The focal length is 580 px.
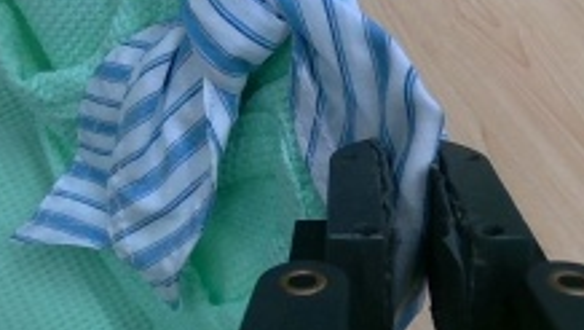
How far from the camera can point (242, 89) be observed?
101mm

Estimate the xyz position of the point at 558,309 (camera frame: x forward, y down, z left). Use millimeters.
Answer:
(61, 16, -29)

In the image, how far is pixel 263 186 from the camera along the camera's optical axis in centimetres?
10.7

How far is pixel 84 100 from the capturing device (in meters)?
0.140

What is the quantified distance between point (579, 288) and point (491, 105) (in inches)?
8.00

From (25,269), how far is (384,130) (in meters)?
0.133

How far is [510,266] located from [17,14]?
5.17 inches

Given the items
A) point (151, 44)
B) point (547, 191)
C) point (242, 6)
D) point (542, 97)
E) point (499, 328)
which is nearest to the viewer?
point (499, 328)

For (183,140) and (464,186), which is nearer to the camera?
(464,186)

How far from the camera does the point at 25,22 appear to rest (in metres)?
0.148

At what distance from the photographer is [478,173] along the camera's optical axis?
8.3cm

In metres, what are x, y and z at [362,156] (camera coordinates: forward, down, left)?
(0.086, -0.001, -0.011)

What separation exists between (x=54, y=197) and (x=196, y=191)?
65mm

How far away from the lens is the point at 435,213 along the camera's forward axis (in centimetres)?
8.4

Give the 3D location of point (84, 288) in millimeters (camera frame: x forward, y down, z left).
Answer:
(177, 36, 59)

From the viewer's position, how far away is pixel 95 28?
13.9cm

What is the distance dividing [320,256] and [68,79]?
0.306ft

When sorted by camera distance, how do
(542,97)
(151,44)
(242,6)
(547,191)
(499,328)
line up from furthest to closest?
1. (542,97)
2. (547,191)
3. (151,44)
4. (242,6)
5. (499,328)

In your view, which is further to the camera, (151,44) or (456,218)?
(151,44)

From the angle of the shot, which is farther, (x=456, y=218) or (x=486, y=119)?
(x=486, y=119)

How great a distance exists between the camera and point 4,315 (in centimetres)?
17.1

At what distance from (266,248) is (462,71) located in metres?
0.181

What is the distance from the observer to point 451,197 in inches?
3.14
